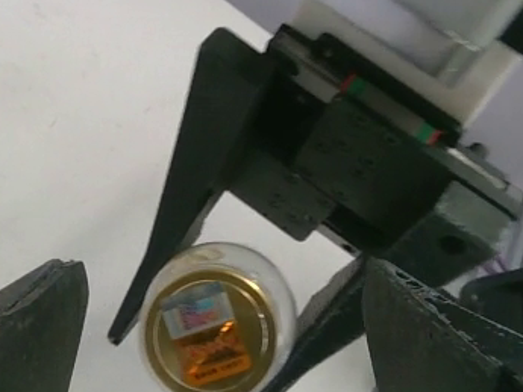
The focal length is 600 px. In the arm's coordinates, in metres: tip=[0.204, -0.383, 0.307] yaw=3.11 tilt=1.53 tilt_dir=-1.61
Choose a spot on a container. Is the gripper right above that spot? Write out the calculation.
Container: pixel (217, 323)
Where the gripper would land: (202, 296)
Offset right in the image ≈ 0.005 m
Offset up in the image ≈ -0.006 m
Image right, in the arm's axes = (cos(yaw), sin(yaw)) = (cos(3.11), sin(3.11)) = (-1.000, 0.032)
Image up, in the arm's axes = (-sin(yaw), cos(yaw)) = (-0.032, -1.000)
Move = offset right × image right + offset up × image up = 0.005 × (-1.000, 0.032) + (-0.006) × (-0.032, -1.000) = (-0.005, 0.006) m
New position = tip + move = (0.204, -0.383) + (-0.005, 0.006) = (0.199, -0.377) m
Length of the move = √((-0.005)² + 0.006²) = 0.008 m
Lined up (within 0.02 m)? 0.008 < 0.02, so yes
